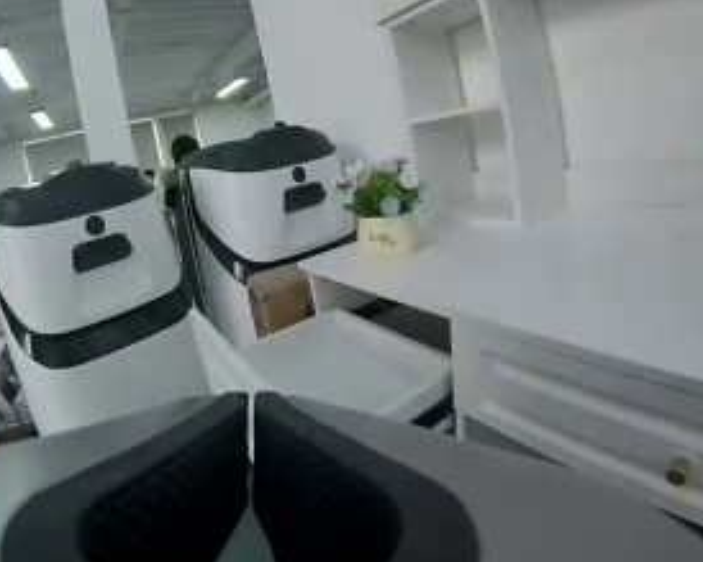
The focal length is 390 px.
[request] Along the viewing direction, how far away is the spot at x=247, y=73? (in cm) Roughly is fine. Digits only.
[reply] 436
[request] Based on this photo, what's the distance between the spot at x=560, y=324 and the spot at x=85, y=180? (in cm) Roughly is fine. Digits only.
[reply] 105
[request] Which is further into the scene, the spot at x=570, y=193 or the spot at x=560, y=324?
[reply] spot at x=570, y=193
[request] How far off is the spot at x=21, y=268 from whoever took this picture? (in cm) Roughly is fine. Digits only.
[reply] 76
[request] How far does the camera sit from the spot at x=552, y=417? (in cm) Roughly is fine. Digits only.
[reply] 44
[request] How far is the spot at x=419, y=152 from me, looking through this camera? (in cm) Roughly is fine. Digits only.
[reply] 93
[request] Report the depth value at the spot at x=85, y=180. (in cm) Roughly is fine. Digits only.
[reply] 84
